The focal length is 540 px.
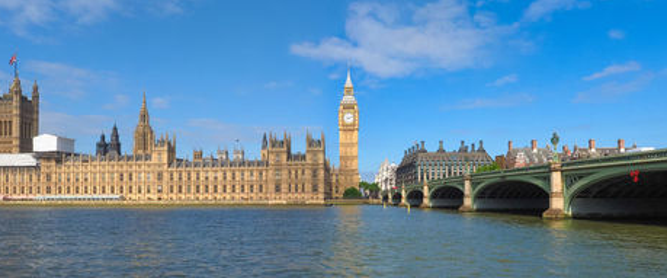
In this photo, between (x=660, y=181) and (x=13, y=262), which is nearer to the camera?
(x=13, y=262)

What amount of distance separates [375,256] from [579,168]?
2920 cm

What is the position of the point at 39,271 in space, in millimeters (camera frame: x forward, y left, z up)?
(21694, 11893, -5369)

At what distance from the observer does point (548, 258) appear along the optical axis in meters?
24.1

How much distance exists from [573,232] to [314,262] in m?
22.7

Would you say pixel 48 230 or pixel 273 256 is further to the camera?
pixel 48 230

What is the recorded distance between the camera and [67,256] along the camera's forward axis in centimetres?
2655

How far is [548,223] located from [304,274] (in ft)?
111

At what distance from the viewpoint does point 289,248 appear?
3010 cm

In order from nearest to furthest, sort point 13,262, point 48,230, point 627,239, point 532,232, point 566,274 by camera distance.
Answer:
point 566,274 < point 13,262 < point 627,239 < point 532,232 < point 48,230

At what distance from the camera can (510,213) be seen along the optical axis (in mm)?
72340

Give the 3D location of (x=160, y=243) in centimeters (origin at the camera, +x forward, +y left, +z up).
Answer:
(3301, 1063, -645)

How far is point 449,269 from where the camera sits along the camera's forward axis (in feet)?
68.6

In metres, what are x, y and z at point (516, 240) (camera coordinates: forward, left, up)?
(32.39, -11.00, -6.14)

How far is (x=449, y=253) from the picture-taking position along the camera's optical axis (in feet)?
85.5

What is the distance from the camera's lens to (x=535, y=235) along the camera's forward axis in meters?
36.2

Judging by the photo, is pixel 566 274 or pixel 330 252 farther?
pixel 330 252

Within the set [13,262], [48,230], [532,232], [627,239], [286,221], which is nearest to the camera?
[13,262]

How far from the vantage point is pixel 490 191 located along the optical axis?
77078mm

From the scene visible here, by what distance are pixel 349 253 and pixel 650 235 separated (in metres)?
22.0

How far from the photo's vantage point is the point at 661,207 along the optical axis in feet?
183

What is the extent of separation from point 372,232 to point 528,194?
42326 mm

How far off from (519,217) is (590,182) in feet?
51.5
